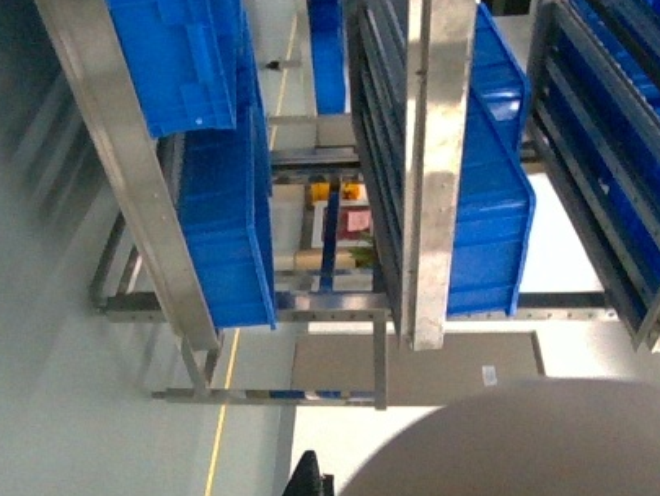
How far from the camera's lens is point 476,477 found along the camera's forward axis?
84mm

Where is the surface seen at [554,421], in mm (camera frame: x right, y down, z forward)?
(30, 24, 88)

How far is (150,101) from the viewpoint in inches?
47.49

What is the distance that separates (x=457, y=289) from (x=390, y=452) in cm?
137.8

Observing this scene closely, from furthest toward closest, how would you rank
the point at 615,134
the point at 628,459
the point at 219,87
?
the point at 615,134 > the point at 219,87 > the point at 628,459

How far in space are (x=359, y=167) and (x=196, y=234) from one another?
888 millimetres

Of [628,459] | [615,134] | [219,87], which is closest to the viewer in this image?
[628,459]

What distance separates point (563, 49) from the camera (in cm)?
195.3

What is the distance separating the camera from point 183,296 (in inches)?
57.80

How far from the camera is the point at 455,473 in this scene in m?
0.085

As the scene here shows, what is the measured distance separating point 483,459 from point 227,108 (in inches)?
46.43

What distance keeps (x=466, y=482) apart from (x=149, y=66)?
3.869 feet

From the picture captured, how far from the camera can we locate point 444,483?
0.085 meters

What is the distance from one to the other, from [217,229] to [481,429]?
4.377 feet

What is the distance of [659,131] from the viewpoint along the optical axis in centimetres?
142.2

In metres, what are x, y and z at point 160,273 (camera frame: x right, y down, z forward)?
(-0.365, 0.055, 1.408)

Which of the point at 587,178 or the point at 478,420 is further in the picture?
the point at 587,178

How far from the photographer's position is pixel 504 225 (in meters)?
1.314

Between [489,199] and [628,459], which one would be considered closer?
[628,459]

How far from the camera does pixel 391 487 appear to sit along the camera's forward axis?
8.7 centimetres

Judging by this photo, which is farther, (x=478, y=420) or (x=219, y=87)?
(x=219, y=87)

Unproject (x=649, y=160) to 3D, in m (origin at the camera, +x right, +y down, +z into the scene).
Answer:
(0.713, -0.192, 1.521)

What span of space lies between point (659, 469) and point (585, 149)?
1928 mm
